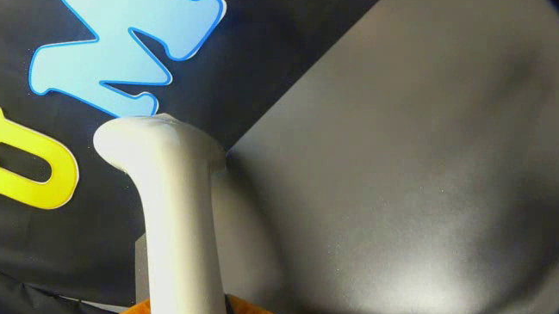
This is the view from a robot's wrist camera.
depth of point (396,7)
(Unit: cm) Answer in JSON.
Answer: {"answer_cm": 17.9}
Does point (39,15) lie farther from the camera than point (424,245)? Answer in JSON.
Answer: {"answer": true}
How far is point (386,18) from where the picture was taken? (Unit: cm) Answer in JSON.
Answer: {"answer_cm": 18.5}
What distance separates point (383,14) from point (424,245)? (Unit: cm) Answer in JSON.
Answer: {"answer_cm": 18.9}
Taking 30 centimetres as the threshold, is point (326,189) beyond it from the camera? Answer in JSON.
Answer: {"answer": false}
